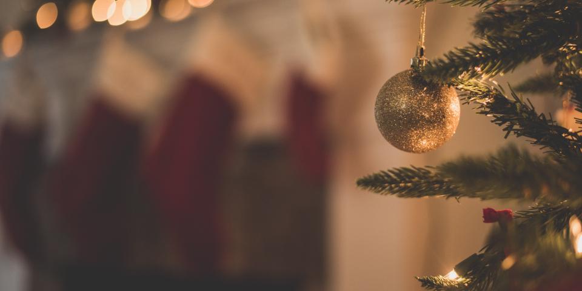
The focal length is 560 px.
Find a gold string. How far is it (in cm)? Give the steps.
Position in the image: (422, 33)
Edges: (420, 57), (424, 3)
Size in pixels = √((424 − 420)² + (57 − 3)²) = 54 px
True size ≈ 4.0 cm
Depth = focal length × true size / size in pixels = 560 × 4.0 / 54 = 41.5 cm
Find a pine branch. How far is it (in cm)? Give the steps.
Position in the image: (408, 183)
Edges: (357, 180), (454, 187)
Size in pixels = √((454 − 357)² + (187 − 180)²) = 97 px
True size ≈ 6.7 cm
Depth = focal length × true size / size in pixels = 560 × 6.7 / 97 = 38.7 cm
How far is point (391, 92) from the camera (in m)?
0.398
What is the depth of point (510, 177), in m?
0.289
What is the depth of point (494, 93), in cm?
38.8
